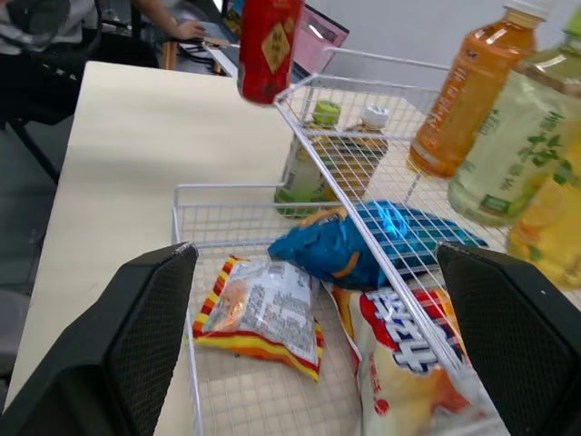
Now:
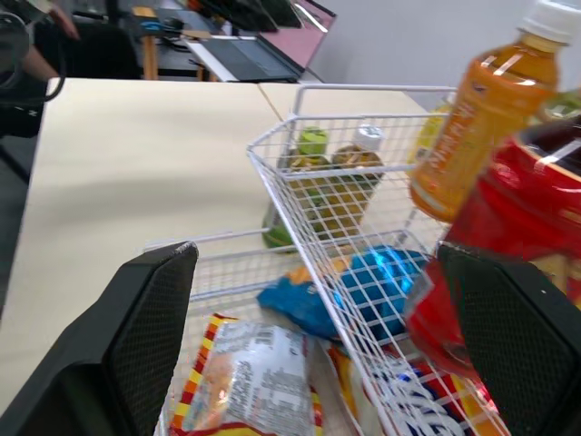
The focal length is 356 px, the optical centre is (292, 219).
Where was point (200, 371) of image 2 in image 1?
[217, 293]
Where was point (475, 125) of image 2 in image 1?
[466, 87]
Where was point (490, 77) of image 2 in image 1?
[482, 45]
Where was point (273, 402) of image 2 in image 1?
[282, 317]
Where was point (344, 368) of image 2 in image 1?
[345, 302]
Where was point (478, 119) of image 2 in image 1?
[469, 81]
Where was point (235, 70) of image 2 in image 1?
hidden
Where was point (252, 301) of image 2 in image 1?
[263, 252]
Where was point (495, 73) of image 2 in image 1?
[486, 41]
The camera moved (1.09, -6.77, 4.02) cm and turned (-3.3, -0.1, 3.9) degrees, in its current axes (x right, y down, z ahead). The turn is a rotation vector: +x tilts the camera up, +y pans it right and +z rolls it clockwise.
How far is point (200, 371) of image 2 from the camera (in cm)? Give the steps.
In image 1: (217, 293)
Lens distortion: small
Without the rotation = (217, 293) rotated by (3.3, 0.1, -3.9) degrees = (223, 277)
Disparity in y = 277 - 371 = -94 px
Pixels from centre = 277 - 219 = 58 px
Depth = (focal length * move down - pixels from centre * move ahead) / disparity = (356 * (-6.77) - 58 * 4.02) / (-94) = (-2410.12 - 233.16) / (-94) = -2643.28 / (-94) = 28.1 cm
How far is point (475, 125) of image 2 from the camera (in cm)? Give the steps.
In image 1: (466, 87)
Lens distortion: small
Without the rotation = (466, 87) rotated by (3.3, 0.1, -3.9) degrees = (461, 51)
Disparity in y = 51 - 125 = -74 px
Pixels from centre = 51 - 219 = -168 px
Depth = (focal length * move down - pixels from centre * move ahead) / disparity = (356 * (-6.77) - (-168) * 4.02) / (-74) = (-2410.12 - (-675.36)) / (-74) = -1734.76 / (-74) = 23.4 cm
